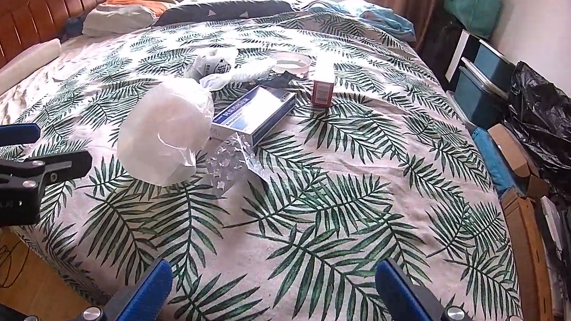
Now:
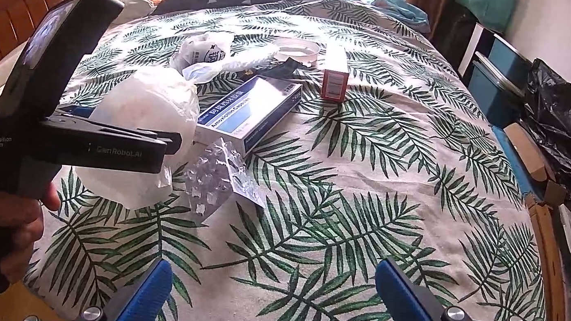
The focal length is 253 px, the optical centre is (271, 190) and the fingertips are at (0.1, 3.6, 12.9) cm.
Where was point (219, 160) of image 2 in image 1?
[236, 148]
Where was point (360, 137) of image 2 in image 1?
[343, 134]
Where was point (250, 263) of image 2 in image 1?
[260, 222]
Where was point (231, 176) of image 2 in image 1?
[246, 159]
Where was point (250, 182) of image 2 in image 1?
[257, 166]
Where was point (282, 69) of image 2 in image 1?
[280, 79]
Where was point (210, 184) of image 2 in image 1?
[229, 165]
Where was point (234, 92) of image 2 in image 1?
[241, 99]
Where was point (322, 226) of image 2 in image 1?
[313, 197]
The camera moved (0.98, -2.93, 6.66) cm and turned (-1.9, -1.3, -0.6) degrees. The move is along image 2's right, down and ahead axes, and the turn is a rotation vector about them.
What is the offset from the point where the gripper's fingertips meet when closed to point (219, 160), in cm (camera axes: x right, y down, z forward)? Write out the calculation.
Match in image 1: (236, 148)
Lens distortion: small
Without the rotation = (236, 148) rotated by (1.9, 1.3, 0.6) degrees = (242, 139)
Parallax in x = 242 - 219 = 23 px
Pixels from centre = 242 - 271 = -29 px
Depth = (focal length * move right - pixels from centre * move ahead) / parallax = (253 * 0.98 - (-29) * 6.66) / 23 = (247.94 - (-193.14)) / 23 = 441.08 / 23 = 19.2 cm
Right of the camera = (x - centre x) * depth / focal length = (219 - 271) * 19.2 / 253 = -3.9 cm
Down from the camera = (y - centre y) * depth / focal length = (160 - 190) * 19.2 / 253 = -2.3 cm
Offset = (right, down, depth) - fingertips = (-3.9, -2.3, 19.2) - (0.1, 3.6, 12.9) = (-4.0, -5.9, 6.3) cm
Between the fingers? no
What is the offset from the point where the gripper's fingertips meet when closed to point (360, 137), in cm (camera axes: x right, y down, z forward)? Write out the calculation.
Match in image 1: (343, 134)
Lens distortion: too large to triangulate
Depth ~ 26.5 cm
Right of the camera ~ 9.9 cm
Down from the camera ~ -6.0 cm
Offset = (right, down, depth) - fingertips = (9.9, -6.0, 26.5) - (0.1, 3.6, 12.9) = (9.8, -9.6, 13.6) cm
Between the fingers? no
